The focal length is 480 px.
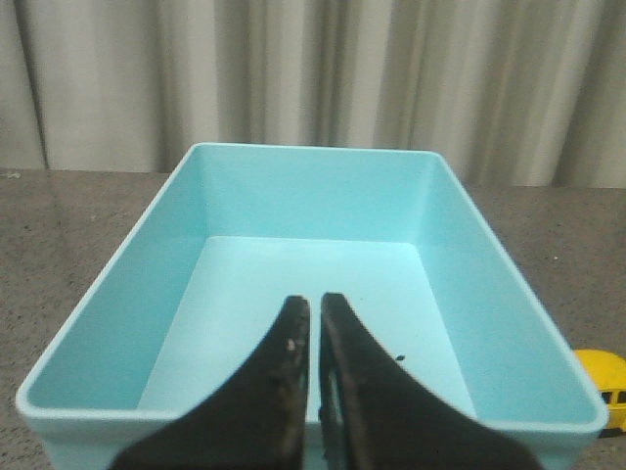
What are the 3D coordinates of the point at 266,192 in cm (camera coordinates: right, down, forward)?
(-4.7, -2.3, 47.5)

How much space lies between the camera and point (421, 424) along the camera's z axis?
2.38 inches

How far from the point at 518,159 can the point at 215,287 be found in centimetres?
48.9

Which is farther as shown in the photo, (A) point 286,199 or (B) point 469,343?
(A) point 286,199

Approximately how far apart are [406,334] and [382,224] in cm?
14.1

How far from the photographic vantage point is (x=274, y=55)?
2.013ft

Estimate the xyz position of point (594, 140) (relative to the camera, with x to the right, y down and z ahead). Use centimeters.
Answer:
(38.7, -10.3, 67.3)

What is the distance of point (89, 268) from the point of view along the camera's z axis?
0.45m

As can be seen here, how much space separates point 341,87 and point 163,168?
10.47 inches

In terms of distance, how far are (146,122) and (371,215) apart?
327mm

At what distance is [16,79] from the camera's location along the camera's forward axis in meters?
0.59

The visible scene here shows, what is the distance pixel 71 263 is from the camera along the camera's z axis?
453 mm

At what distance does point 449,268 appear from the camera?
1.276ft

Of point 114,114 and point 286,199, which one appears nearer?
point 286,199

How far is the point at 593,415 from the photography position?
0.646ft

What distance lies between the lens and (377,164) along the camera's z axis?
0.46 meters

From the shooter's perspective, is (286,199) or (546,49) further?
(546,49)
